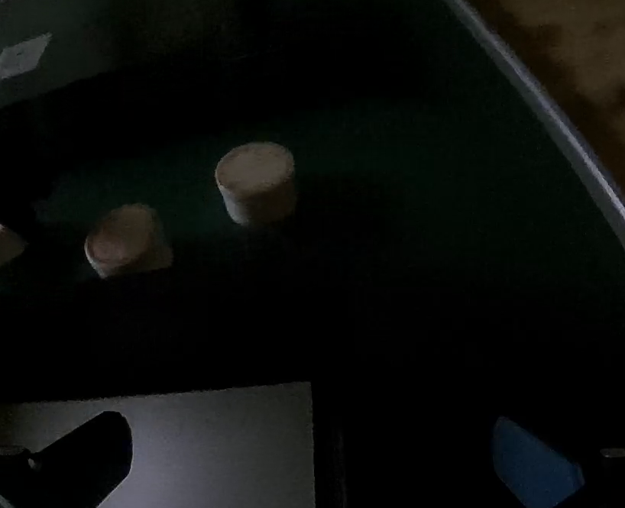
Question: Depth to the upright cup at column 257, row 182, please.
A. 504 millimeters
B. 280 millimeters
Answer: B

Question: How far does the upright cup at column 257, row 182 sit from the tipped cup at column 128, row 241?
A. 69 millimeters
B. 16 millimeters
C. 144 millimeters
D. 33 millimeters
Answer: A

Question: Compare the depth of pixel column 606, row 78 and the tipped cup at column 128, row 241; which is closer to the camera?
A. pixel column 606, row 78
B. the tipped cup at column 128, row 241
Answer: B

